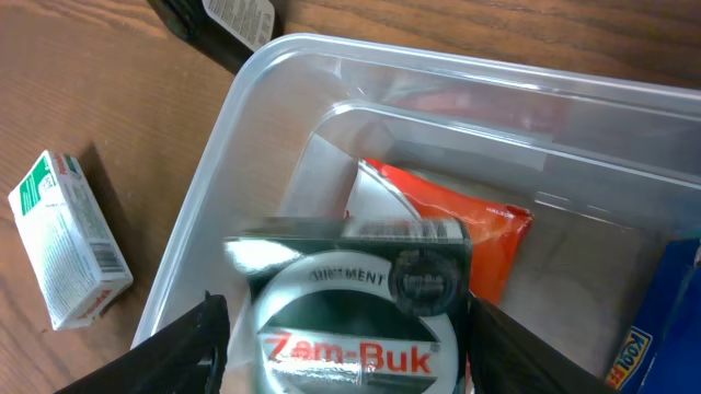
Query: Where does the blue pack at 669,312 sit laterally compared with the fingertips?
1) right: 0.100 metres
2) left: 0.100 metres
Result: 1
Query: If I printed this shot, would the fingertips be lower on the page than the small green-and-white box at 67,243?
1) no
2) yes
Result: 2
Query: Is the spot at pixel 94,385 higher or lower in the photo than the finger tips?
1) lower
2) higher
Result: 1
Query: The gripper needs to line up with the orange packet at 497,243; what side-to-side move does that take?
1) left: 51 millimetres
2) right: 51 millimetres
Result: 2
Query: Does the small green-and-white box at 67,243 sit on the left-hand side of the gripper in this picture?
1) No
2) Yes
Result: 2
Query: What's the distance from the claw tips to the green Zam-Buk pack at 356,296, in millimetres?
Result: 16 millimetres
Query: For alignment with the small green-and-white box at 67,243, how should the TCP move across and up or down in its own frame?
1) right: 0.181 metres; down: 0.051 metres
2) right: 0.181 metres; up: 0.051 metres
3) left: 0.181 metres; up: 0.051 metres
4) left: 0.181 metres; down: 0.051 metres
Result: 4
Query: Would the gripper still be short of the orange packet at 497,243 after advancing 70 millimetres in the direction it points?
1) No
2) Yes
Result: 1
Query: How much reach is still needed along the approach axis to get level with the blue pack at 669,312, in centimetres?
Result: 1.4 centimetres
